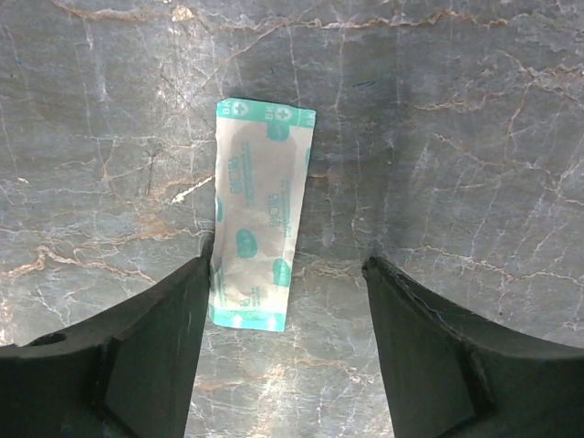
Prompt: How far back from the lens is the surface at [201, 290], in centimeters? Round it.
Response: 14cm

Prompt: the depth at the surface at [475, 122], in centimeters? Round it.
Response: 13cm

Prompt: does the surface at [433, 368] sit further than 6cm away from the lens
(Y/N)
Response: Y

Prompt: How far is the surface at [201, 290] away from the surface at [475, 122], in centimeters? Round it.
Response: 11cm

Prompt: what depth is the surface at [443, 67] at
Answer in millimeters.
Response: 124mm

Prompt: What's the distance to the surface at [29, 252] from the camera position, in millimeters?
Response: 152mm

